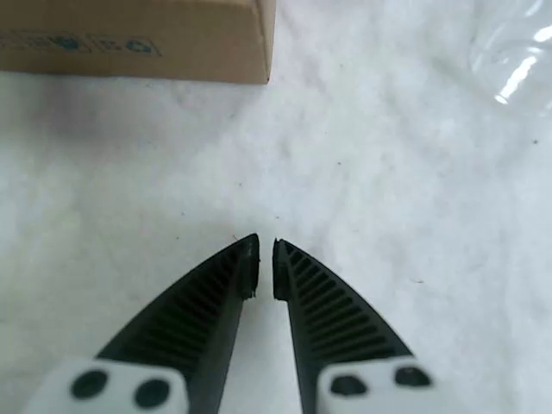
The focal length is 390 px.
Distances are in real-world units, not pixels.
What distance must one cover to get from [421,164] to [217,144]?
0.094 meters

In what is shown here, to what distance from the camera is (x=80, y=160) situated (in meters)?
0.185

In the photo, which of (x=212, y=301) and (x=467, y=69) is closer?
(x=212, y=301)

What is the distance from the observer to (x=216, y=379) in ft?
0.325

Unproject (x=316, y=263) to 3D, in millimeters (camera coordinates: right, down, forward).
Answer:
(14, 19, 121)

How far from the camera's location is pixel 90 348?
0.175 meters

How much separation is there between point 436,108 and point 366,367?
140mm

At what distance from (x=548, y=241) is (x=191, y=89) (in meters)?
0.175

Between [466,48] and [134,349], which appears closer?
[134,349]

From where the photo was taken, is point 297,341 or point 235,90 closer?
point 297,341

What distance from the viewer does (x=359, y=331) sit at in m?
0.092

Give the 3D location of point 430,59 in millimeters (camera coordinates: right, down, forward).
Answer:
(74, -66, 183)

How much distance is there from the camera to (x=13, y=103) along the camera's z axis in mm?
191

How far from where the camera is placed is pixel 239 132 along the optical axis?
0.183 meters

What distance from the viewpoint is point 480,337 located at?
16.8cm

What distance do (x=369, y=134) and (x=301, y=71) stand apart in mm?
44

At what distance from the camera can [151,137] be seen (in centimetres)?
18.5

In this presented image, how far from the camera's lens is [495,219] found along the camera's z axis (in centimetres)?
17.4

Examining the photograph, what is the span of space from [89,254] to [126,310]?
0.030 m

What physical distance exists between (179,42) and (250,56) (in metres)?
0.027

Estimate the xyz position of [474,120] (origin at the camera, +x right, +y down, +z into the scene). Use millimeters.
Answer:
(93, -37, 179)
